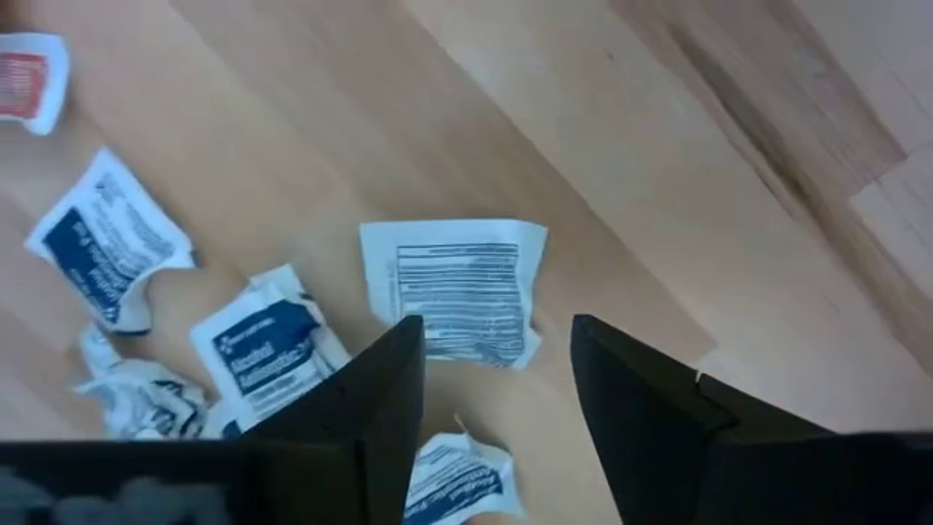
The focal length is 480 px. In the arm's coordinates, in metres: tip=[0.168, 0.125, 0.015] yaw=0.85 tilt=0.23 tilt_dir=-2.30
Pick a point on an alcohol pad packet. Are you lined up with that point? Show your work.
Alcohol pad packet: pixel (452, 269)
Where the gripper would land: (523, 296)
Offset right in the image ≈ -0.019 m
Offset up in the image ≈ 0.007 m
Image right, in the arm's axes = (cos(yaw), sin(yaw)) = (cos(0.85), sin(0.85)) = (0.660, 0.751)
Image up, in the arm's axes = (-sin(yaw), cos(yaw)) = (-0.751, 0.660)
Move = offset right * image right + offset up * image up = -0.019 * (0.660, 0.751) + 0.007 * (-0.751, 0.660) = (-0.018, -0.010) m
Target = tip + move = (0.168, 0.125) + (-0.018, -0.010) = (0.150, 0.115) m
Distance to move = sqrt((-0.018)^2 + (-0.010)^2) = 0.021 m
Lined up (within 0.02 m)? 0.021 >= 0.02, so no
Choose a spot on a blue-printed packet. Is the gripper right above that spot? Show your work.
Blue-printed packet: pixel (108, 238)
Where the gripper would land: (523, 296)
Offset right in the image ≈ -0.130 m
Offset up in the image ≈ 0.010 m
Image right, in the arm's axes = (cos(yaw), sin(yaw)) = (cos(0.85), sin(0.85)) = (0.660, 0.751)
Image up, in the arm's axes = (-sin(yaw), cos(yaw)) = (-0.751, 0.660)
Move = offset right * image right + offset up * image up = -0.130 * (0.660, 0.751) + 0.010 * (-0.751, 0.660) = (-0.093, -0.091) m
Target = tip + move = (0.168, 0.125) + (-0.093, -0.091) = (0.075, 0.034) m
Distance to move = sqrt((-0.093)^2 + (-0.091)^2) = 0.130 m
Lined up (within 0.02 m)? 0.130 >= 0.02, so no
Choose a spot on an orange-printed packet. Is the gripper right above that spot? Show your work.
Orange-printed packet: pixel (34, 51)
Where the gripper would land: (523, 296)
Offset right in the image ≈ -0.138 m
Offset up in the image ≈ 0.064 m
Image right, in the arm's axes = (cos(yaw), sin(yaw)) = (cos(0.85), sin(0.85)) = (0.660, 0.751)
Image up, in the arm's axes = (-sin(yaw), cos(yaw)) = (-0.751, 0.660)
Move = offset right * image right + offset up * image up = -0.138 * (0.660, 0.751) + 0.064 * (-0.751, 0.660) = (-0.139, -0.061) m
Target = tip + move = (0.168, 0.125) + (-0.139, -0.061) = (0.029, 0.064) m
Distance to move = sqrt((-0.139)^2 + (-0.061)^2) = 0.152 m
Lined up (within 0.02 m)? 0.152 >= 0.02, so no
